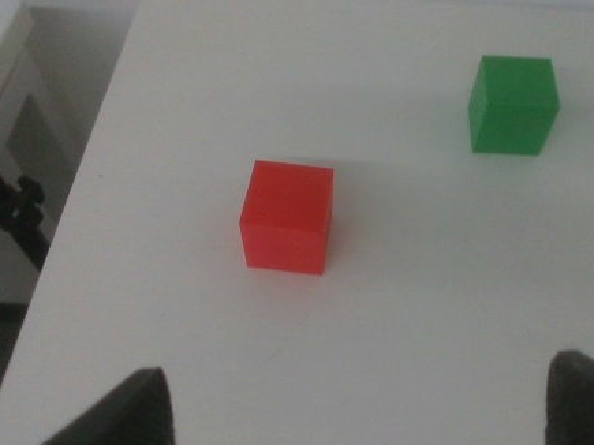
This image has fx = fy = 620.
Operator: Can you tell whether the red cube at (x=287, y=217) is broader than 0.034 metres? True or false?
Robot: True
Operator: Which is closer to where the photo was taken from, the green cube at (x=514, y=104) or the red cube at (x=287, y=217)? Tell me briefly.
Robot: Going with the red cube.
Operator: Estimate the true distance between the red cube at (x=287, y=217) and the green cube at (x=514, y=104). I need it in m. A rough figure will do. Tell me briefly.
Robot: Roughly 0.18 metres in a straight line.
